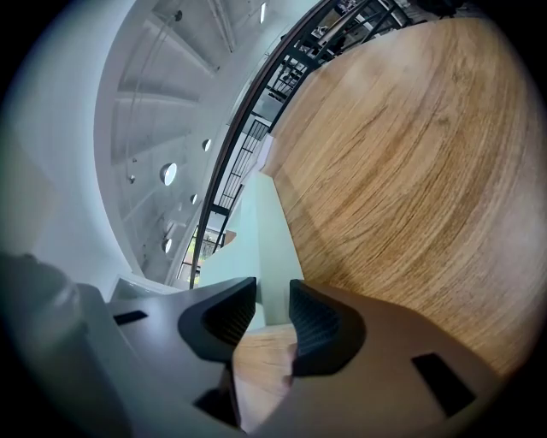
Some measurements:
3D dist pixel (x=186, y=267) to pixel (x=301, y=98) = 7.3 meters
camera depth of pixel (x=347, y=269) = 0.1 meters
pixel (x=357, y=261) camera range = 0.1 meters
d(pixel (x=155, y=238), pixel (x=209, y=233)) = 3.3 meters
